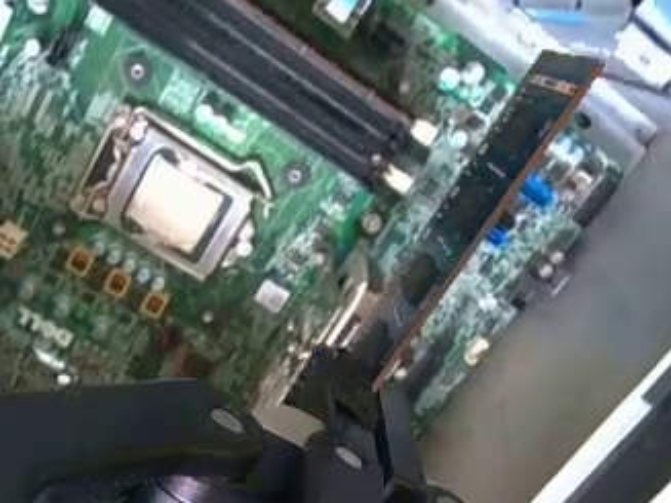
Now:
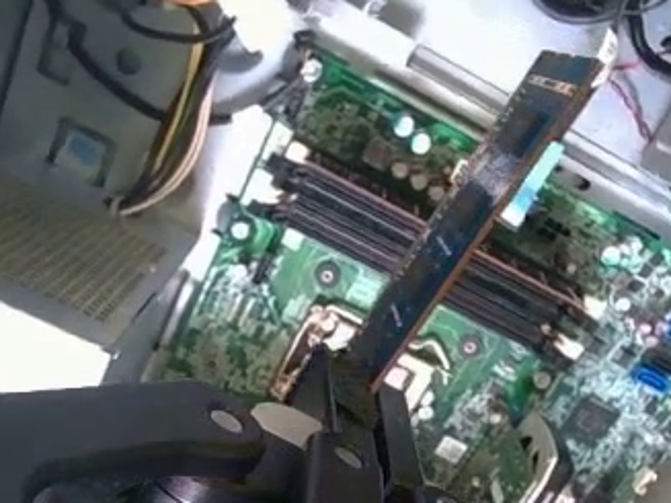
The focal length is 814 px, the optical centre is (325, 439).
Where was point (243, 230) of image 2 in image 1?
[40, 1]
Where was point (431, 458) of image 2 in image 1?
[251, 305]
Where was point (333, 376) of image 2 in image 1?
on the gripper
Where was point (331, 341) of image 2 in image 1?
[140, 151]
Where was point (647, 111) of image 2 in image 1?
out of view
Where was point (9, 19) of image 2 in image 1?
out of view
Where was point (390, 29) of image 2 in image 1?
out of view
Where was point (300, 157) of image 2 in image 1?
out of view
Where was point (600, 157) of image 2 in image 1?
out of view
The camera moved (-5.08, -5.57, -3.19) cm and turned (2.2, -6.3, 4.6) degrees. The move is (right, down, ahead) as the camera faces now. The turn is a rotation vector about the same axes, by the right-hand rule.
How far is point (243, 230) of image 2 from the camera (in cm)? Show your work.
Match in image 1: (40, 1)
Lens distortion: small
With the camera's turn undone = (40, 1) rotated by (-2.2, 6.3, -4.6) degrees = (111, 73)
Parallax in y = 73 - 230 = -157 px
Pixels from centre = 73 - 439 = -366 px
Depth = (focal length * move down - pixels from centre * move ahead) / parallax = (814 * (-5.57) - (-366) * (-3.19)) / (-157) = (-4533.98 - 1167.54) / (-157) = -5701.52 / (-157) = 36.3 cm
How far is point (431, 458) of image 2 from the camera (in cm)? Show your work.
Match in image 1: (251, 305)
Lens distortion: small
With the camera's turn undone = (251, 305) rotated by (-2.2, 6.3, -4.6) degrees = (332, 340)
Parallax in y = 340 - 458 = -118 px
Pixels from centre = 340 - 439 = -99 px
Depth = (focal length * move down - pixels from centre * move ahead) / parallax = (814 * (-5.57) - (-99) * (-3.19)) / (-118) = (-4533.98 - 315.81) / (-118) = -4849.79 / (-118) = 41.1 cm
